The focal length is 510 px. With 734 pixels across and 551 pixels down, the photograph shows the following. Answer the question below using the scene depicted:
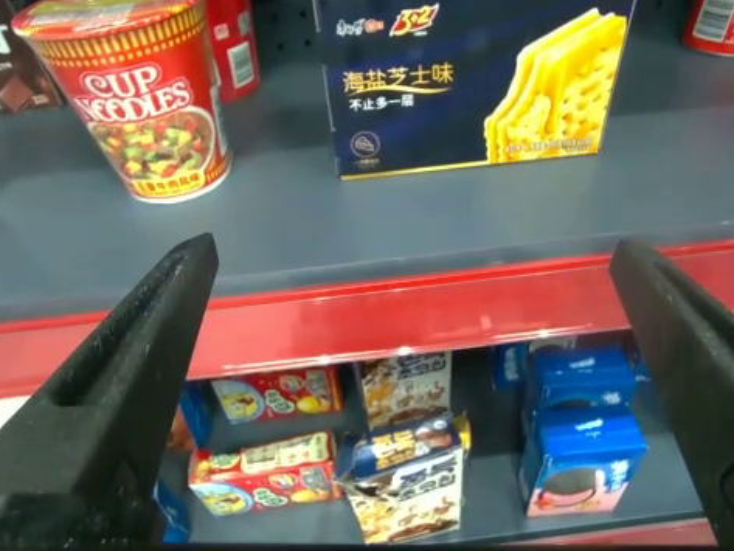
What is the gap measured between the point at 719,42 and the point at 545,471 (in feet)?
1.272

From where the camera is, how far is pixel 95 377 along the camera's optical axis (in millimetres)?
84

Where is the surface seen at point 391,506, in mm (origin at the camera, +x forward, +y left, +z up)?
(467, -23, -215)

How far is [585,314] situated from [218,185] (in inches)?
8.72

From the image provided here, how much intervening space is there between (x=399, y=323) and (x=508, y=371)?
400mm

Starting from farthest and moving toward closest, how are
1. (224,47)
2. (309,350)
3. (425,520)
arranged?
(425,520)
(224,47)
(309,350)

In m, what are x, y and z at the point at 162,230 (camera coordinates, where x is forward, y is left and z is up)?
(0.282, 0.113, 0.025)

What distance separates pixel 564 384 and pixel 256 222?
1.182ft

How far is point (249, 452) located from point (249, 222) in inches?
12.73

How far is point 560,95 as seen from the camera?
0.284 metres

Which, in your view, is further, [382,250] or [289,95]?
[289,95]

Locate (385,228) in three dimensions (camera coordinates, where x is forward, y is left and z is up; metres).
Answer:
(0.269, -0.010, 0.024)

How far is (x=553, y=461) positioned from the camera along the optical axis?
455 mm

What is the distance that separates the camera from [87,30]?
0.227 meters

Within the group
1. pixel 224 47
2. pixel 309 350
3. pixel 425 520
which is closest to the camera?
pixel 309 350

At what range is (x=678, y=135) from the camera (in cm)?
32.3

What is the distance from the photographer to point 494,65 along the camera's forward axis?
270 mm

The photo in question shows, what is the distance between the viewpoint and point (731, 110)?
345 mm

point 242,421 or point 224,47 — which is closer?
point 224,47

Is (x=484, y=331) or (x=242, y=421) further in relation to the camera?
(x=242, y=421)

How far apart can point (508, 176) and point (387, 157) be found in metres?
0.072

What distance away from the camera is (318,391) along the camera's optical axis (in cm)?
59.5

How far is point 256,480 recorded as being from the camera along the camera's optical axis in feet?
1.697
